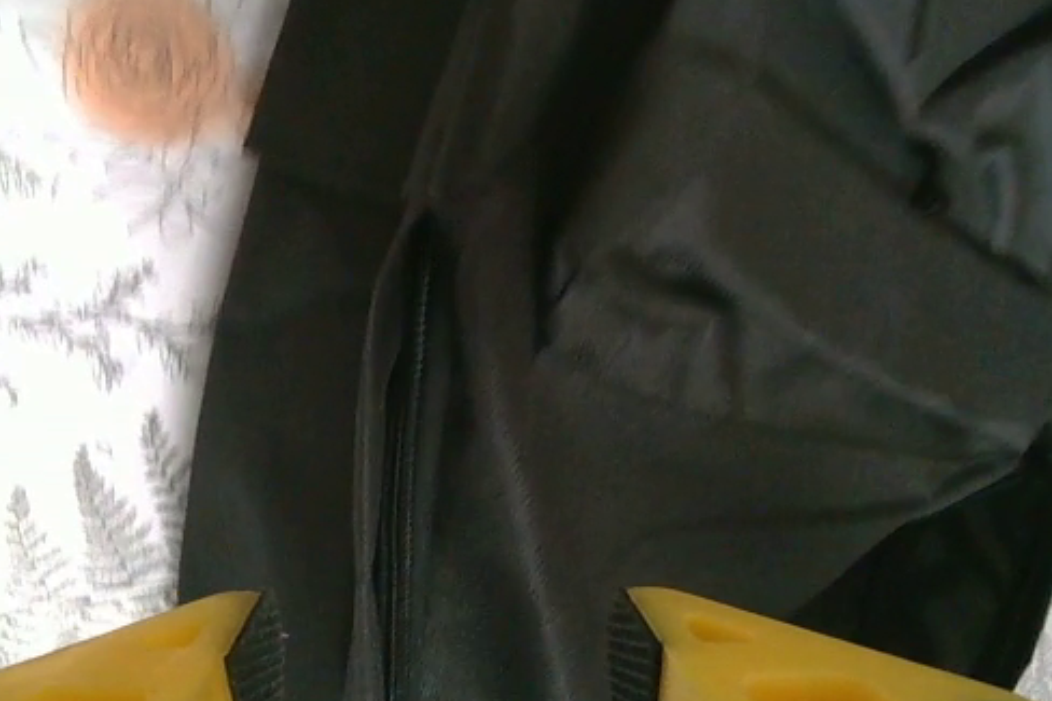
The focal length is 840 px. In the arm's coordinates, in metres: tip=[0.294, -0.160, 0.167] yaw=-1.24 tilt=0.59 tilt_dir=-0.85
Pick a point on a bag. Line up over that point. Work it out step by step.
Bag: at (626, 18)
Going straight down, the gripper lands at: (138, 340)
Gap right in the image ≈ 0.100 m
Gap up in the image ≈ 0.077 m
Image right, in the arm's axes = (cos(yaw), sin(yaw)) = (cos(-1.24), sin(-1.24)) = (0.325, -0.946)
Image up, in the arm's axes = (-sin(yaw), cos(yaw)) = (0.946, 0.325)
Move = gap right * image right + gap up * image up = 0.100 * (0.325, -0.946) + 0.077 * (0.946, 0.325) = (0.105, -0.070) m
Goal = tip + move = (0.294, -0.160) + (0.105, -0.070) = (0.399, -0.230) m
Distance to move = sqrt(0.105^2 + (-0.070)^2) = 0.126 m
Lined up before moving (within 0.02 m)? 0.126 >= 0.02, so no
